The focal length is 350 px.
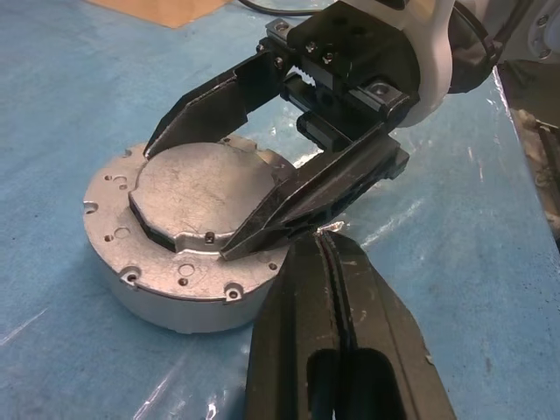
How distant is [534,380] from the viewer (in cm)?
14.6

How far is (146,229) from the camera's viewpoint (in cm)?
12.4

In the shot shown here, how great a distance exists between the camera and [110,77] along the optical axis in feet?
0.833

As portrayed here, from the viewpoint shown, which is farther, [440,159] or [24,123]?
[440,159]

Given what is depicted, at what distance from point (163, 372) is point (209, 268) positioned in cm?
4.3

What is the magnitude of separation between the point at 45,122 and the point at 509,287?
28.4 cm

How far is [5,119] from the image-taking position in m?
0.204

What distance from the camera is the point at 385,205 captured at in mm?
207

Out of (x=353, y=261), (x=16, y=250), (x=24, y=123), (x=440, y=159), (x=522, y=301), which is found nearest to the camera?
(x=353, y=261)

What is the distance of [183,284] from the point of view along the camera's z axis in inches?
4.54

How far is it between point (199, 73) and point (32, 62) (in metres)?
0.120

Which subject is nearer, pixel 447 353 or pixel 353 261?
pixel 353 261

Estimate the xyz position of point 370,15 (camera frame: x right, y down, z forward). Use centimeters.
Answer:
(3.6, -7.8, 13.4)

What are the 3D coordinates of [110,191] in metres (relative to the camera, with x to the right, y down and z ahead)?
(-0.067, -0.009, 0.136)

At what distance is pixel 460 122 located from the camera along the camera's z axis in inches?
12.05

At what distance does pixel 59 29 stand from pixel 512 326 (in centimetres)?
39.0

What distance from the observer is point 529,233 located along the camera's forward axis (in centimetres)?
21.6

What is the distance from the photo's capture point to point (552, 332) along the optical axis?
0.165 m

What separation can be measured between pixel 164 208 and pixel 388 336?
0.304ft

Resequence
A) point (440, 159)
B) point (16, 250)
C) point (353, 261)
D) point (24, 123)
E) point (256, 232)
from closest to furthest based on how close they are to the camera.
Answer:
1. point (353, 261)
2. point (256, 232)
3. point (16, 250)
4. point (24, 123)
5. point (440, 159)

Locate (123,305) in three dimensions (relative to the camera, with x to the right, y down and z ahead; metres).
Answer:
(-0.063, 0.037, 0.138)

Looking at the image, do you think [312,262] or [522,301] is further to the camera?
[522,301]

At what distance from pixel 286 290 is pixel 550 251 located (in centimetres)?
21.3
